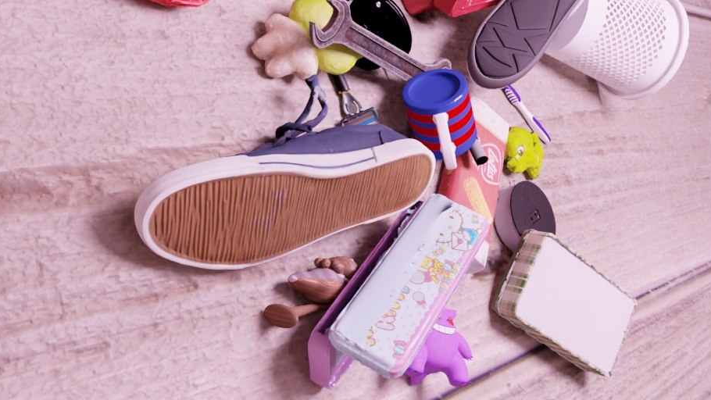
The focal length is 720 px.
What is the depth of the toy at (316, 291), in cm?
66.1
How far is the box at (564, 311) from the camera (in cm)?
90.4
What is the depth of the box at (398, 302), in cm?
68.2
